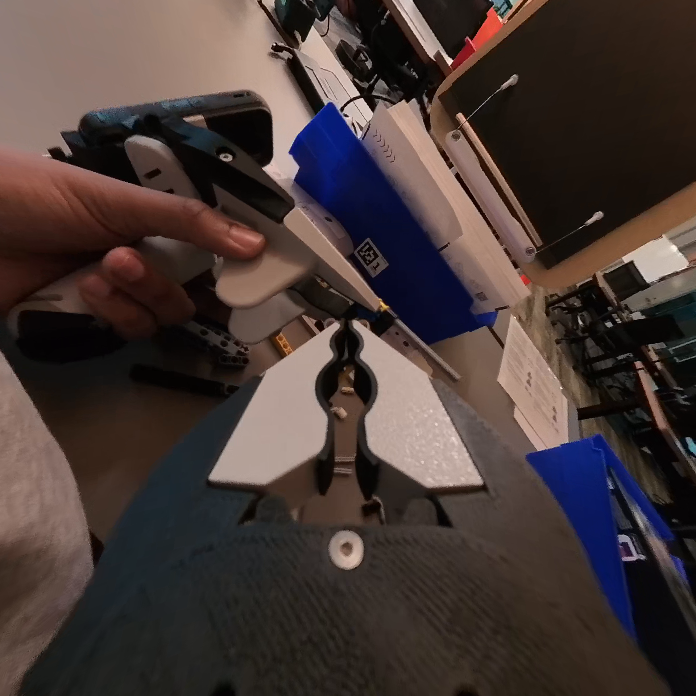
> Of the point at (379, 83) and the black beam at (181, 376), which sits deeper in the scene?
The point at (379, 83)
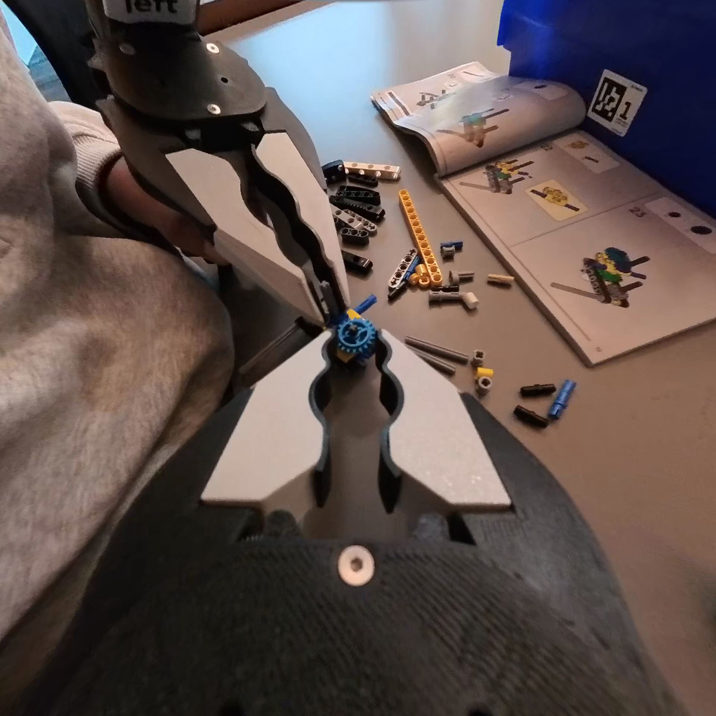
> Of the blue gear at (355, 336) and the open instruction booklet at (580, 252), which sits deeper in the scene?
The open instruction booklet
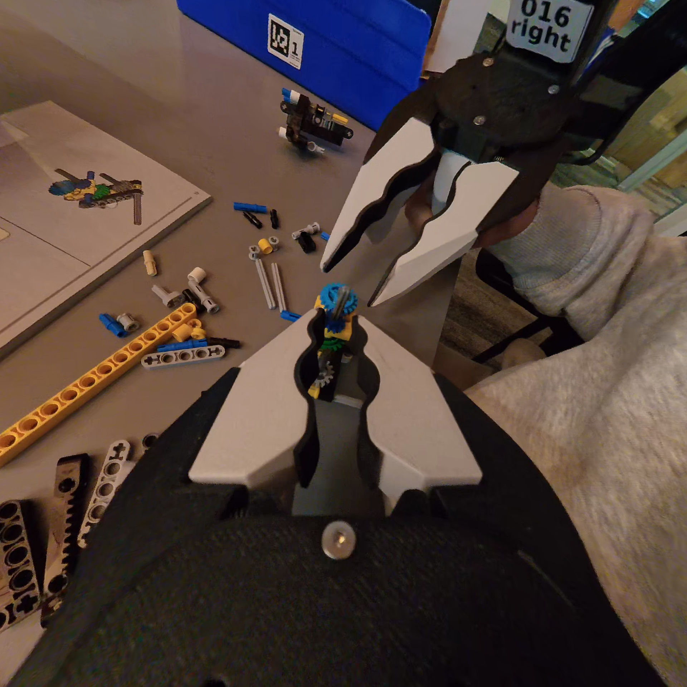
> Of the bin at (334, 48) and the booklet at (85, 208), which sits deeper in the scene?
The bin
